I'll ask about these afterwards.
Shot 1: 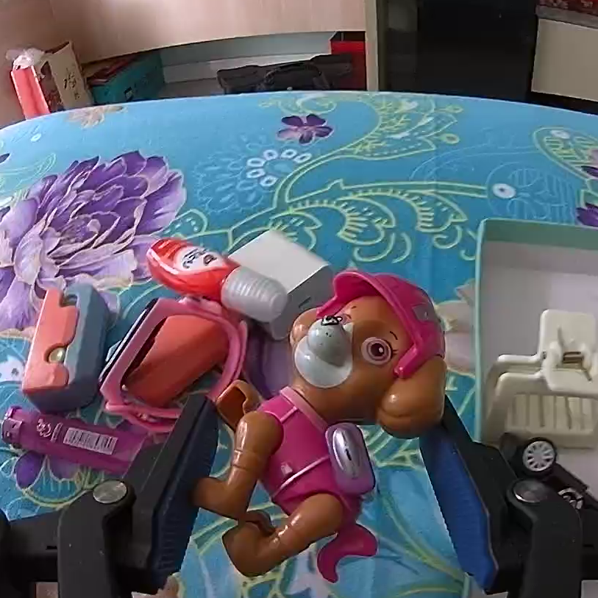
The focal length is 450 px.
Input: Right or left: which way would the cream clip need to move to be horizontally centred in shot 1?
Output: left
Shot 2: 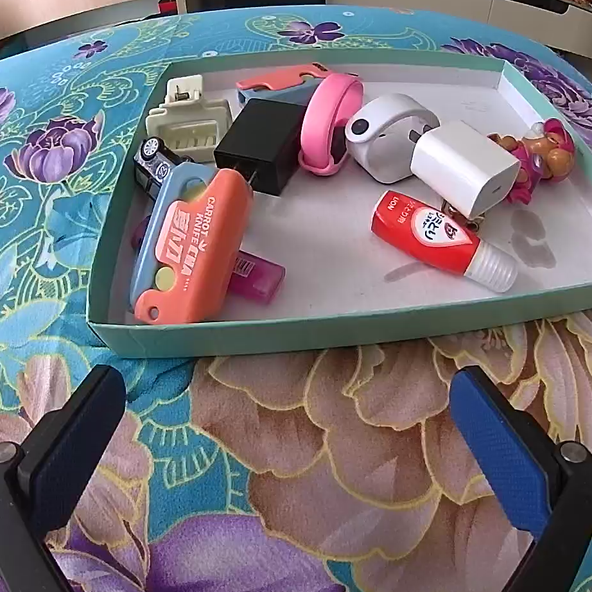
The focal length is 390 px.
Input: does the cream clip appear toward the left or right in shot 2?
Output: left
